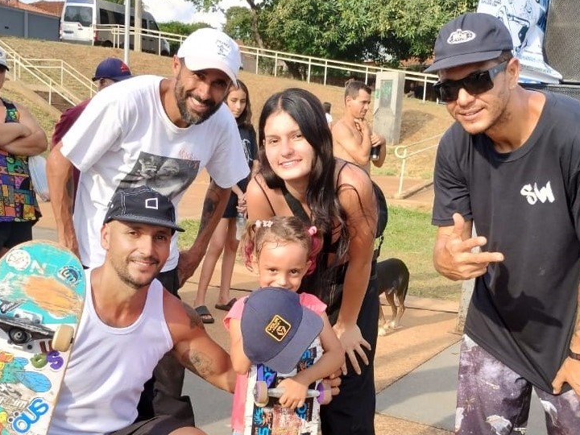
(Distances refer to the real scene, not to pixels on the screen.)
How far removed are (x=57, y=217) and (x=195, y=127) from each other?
73 cm

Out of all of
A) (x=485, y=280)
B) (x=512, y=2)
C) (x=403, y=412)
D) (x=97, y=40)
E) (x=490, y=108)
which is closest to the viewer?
(x=490, y=108)

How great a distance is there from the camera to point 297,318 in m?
2.33

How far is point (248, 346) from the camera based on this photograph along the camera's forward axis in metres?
2.32

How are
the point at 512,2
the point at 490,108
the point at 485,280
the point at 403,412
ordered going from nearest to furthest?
the point at 490,108, the point at 485,280, the point at 403,412, the point at 512,2

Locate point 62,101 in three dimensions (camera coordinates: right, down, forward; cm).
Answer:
(-643, -326, 1969)

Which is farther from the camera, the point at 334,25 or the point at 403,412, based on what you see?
the point at 334,25

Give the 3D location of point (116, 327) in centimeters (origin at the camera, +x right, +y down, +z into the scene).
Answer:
(-62, 39, 248)

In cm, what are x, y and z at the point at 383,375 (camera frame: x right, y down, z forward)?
(62, 104, 465)

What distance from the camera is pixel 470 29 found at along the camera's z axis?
2.28m

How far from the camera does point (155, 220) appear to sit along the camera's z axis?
2.41m

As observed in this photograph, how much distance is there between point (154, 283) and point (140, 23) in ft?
88.5

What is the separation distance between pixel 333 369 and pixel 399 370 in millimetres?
2403

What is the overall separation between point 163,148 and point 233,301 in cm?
286

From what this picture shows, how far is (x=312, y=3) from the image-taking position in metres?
29.4

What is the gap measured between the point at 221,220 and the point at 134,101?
2.76 m

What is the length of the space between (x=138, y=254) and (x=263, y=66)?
95.1 ft

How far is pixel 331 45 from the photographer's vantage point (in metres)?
31.1

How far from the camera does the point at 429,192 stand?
49.2 ft

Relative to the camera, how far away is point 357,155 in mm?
5998

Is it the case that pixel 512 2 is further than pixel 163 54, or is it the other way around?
pixel 163 54

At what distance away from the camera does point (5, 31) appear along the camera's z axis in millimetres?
32602

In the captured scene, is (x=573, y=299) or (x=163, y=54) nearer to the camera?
(x=573, y=299)
